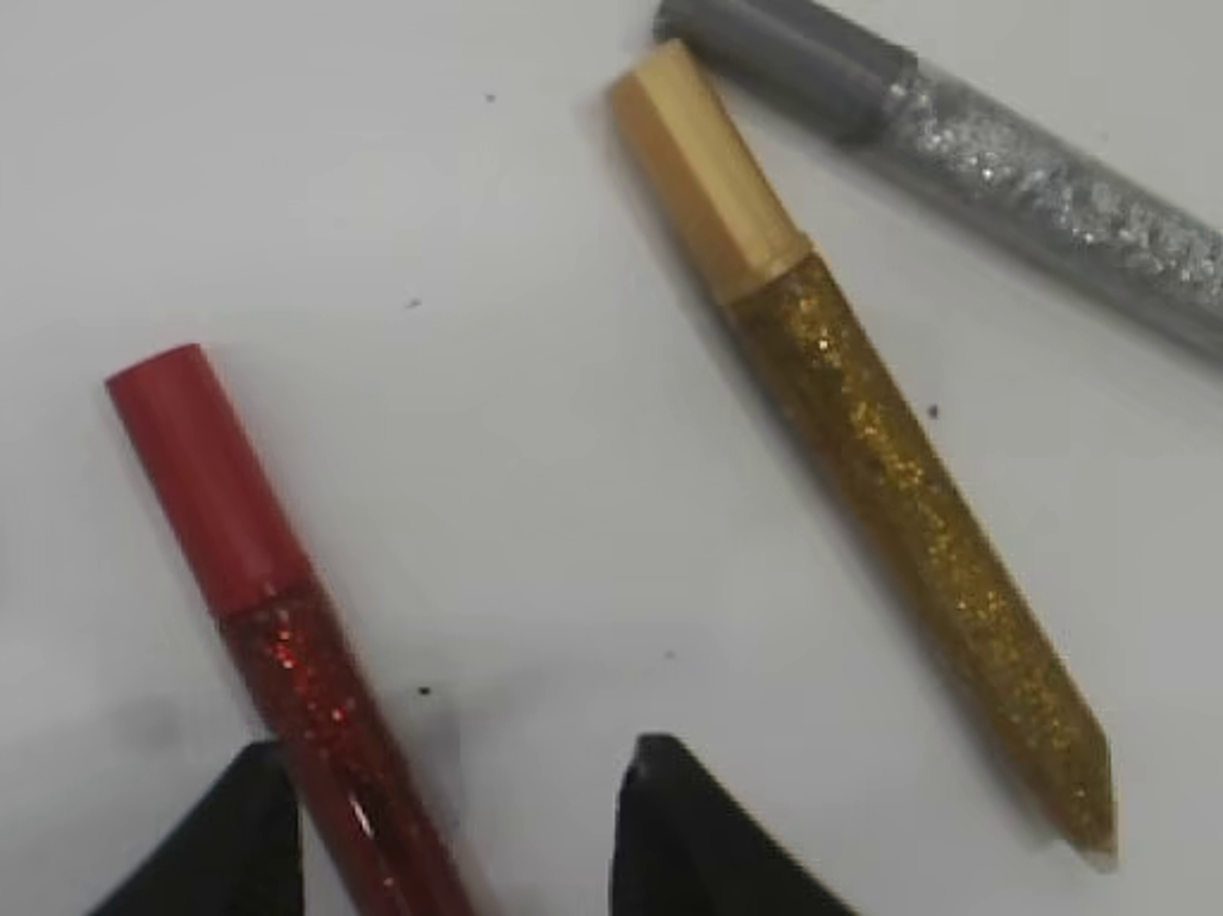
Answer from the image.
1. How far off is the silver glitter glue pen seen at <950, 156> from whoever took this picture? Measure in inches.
6.1 in
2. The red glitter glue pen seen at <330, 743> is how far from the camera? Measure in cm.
14.3 cm
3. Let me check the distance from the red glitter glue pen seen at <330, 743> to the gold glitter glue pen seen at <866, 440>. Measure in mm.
80 mm
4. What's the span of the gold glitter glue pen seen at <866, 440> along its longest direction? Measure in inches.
5.1 in
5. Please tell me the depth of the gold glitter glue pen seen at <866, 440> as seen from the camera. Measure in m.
0.155 m
